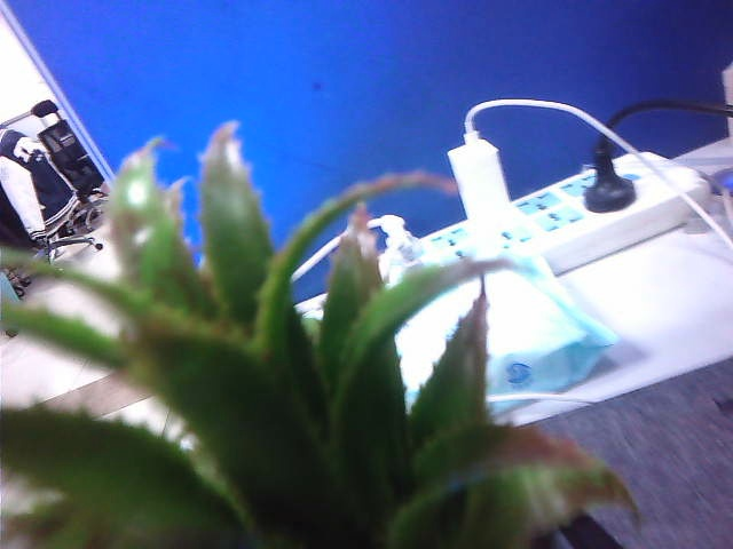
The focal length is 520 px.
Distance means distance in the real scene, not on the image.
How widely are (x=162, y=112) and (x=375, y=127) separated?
0.190 meters

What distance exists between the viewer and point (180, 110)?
464mm

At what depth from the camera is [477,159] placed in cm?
45.6

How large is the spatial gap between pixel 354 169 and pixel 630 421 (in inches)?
12.79

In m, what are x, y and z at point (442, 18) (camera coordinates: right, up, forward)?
(0.060, 0.220, 0.452)

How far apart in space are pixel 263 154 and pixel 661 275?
351 mm

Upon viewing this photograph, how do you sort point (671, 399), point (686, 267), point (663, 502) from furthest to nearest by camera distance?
point (686, 267)
point (671, 399)
point (663, 502)

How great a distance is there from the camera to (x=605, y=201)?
16.78 inches

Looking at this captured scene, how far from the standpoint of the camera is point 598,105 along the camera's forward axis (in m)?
0.500

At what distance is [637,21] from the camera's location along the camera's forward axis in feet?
1.543

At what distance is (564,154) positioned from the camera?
0.517 meters

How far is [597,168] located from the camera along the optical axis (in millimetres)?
425

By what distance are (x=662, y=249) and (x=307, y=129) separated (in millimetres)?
320

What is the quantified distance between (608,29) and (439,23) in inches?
6.12

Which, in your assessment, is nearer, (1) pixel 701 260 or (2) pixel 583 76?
(1) pixel 701 260

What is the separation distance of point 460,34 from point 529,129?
0.111 metres

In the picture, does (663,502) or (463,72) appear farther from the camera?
(463,72)

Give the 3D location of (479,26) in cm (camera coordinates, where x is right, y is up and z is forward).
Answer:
(9.3, 21.6, 45.8)

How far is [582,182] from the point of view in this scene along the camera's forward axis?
19.29 inches

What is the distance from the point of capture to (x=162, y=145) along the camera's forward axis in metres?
0.474

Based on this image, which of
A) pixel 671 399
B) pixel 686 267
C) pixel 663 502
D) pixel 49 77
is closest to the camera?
pixel 663 502

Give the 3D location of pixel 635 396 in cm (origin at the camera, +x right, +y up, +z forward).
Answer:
(14.3, -6.8, 28.6)
